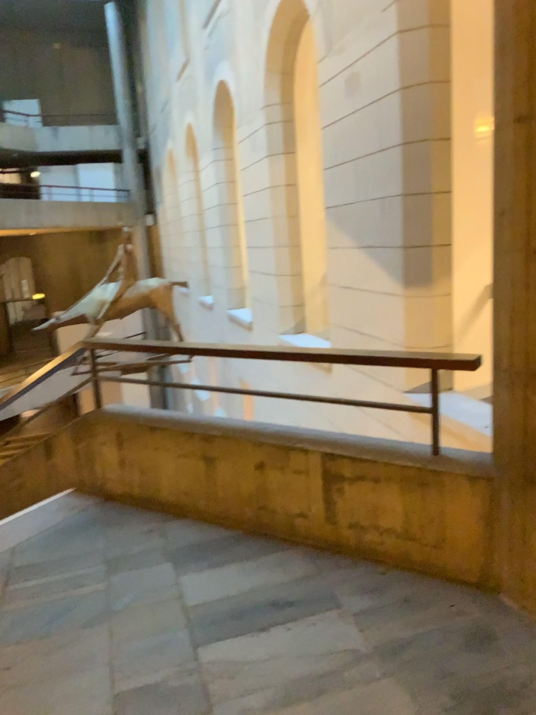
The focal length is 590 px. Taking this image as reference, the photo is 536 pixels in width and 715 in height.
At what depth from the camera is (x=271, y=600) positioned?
8.02ft

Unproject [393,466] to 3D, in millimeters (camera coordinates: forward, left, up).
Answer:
(2598, -557, -512)

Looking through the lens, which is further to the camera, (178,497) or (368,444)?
(178,497)

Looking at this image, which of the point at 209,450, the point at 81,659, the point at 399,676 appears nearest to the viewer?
the point at 399,676

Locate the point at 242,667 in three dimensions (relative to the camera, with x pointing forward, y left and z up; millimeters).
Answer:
(2084, 84, -1118)

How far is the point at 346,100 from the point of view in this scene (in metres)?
4.96

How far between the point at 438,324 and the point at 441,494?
2.49m

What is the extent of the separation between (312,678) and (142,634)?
0.70 metres

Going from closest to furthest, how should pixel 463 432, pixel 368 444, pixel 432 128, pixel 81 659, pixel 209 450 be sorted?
1. pixel 81 659
2. pixel 368 444
3. pixel 209 450
4. pixel 463 432
5. pixel 432 128

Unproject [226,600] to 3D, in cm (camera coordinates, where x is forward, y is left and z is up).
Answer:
(247, 17, -105)

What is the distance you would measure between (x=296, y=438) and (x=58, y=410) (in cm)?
189

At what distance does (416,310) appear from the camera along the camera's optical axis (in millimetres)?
4699

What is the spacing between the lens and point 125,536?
10.2 ft

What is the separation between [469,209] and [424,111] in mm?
858

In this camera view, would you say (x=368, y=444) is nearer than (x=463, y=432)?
Yes

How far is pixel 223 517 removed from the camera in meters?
3.16

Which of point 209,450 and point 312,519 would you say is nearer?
point 312,519

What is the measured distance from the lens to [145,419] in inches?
134

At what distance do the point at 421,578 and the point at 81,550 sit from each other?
166 cm

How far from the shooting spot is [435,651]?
2.08 m

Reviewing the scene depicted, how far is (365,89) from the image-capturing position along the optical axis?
4.74 metres

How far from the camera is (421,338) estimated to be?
474 centimetres

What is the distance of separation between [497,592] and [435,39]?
12.4 feet
